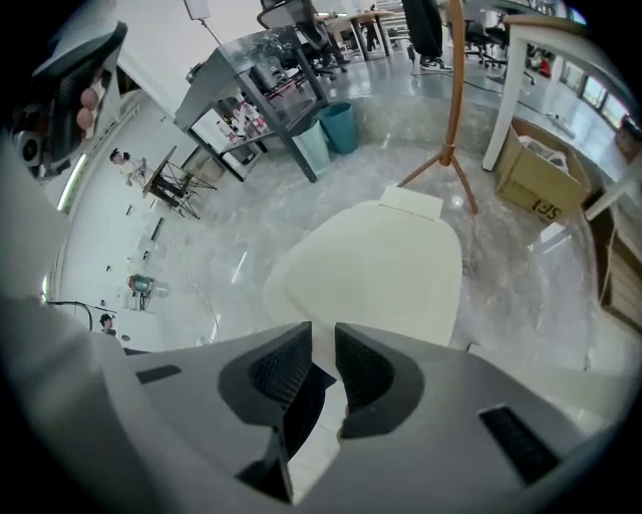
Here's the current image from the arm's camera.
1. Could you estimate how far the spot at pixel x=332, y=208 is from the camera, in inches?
Roughly 31.7 inches.
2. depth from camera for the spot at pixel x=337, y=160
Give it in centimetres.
Roughly 94.5 centimetres.
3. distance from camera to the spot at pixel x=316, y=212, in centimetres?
It's roughly 83.8 centimetres from the lens.
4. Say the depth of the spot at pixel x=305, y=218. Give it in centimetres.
Its depth is about 85.2 centimetres.
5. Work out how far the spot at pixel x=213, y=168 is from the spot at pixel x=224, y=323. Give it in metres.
Just about 2.188 metres.
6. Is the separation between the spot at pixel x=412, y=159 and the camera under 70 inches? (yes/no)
yes
